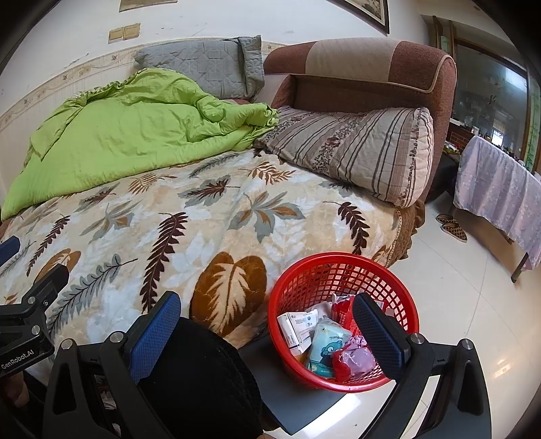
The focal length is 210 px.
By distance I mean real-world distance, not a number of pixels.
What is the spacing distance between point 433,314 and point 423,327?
0.360 ft

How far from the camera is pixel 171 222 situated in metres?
0.37

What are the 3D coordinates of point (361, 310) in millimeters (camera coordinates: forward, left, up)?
(96, -50, -40)

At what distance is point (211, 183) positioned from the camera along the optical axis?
51.5 centimetres

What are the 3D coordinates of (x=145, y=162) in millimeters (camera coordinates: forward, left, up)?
(573, 402, 237)

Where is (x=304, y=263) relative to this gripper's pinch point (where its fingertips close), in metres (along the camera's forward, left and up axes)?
(0.163, -0.052, -0.007)

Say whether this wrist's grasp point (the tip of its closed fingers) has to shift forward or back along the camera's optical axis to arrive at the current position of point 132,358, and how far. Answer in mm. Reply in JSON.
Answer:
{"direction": "back", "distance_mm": 74}

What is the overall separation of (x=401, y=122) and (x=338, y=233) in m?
0.38

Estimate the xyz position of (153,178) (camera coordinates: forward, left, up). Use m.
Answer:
(0.540, 0.341, 0.165)

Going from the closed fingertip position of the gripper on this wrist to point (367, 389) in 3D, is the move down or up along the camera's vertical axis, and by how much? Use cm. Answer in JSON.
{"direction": "down", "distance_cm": 12.6}

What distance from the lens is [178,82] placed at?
638mm

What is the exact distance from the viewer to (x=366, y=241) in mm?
387

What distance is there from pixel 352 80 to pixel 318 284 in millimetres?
704

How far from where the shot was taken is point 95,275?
248 millimetres

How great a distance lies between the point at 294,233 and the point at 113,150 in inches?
27.63

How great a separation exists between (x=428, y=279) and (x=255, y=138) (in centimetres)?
104.3

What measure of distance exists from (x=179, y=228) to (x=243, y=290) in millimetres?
169

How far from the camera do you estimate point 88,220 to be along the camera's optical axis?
370 millimetres

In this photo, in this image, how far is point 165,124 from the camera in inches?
25.63

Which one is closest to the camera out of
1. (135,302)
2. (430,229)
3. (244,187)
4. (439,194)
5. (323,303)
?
(135,302)

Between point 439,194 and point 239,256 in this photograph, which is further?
point 439,194

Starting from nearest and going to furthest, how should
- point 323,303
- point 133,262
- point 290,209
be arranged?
point 133,262
point 323,303
point 290,209

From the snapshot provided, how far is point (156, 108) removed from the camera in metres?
0.64

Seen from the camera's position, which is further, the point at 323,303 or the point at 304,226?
the point at 304,226

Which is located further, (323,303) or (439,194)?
(439,194)

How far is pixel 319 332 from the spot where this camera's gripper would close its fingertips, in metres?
0.18

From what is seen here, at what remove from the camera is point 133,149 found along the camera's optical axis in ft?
1.92
